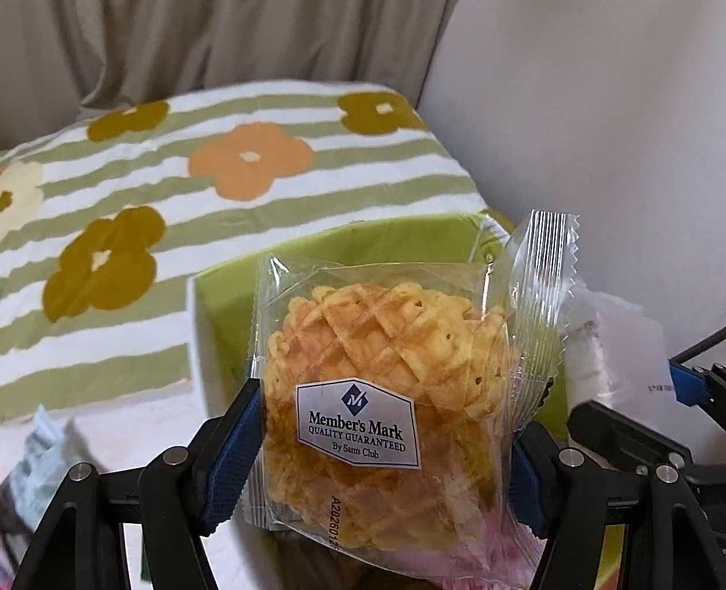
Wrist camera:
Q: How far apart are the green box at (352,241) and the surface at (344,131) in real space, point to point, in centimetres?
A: I'd say 74.8 centimetres.
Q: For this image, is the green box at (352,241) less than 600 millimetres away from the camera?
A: yes
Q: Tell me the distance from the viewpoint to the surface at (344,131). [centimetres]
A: Approximately 91.1 centimetres.
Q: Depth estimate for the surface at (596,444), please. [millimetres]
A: The depth is 127 millimetres.
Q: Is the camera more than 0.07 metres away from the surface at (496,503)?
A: yes
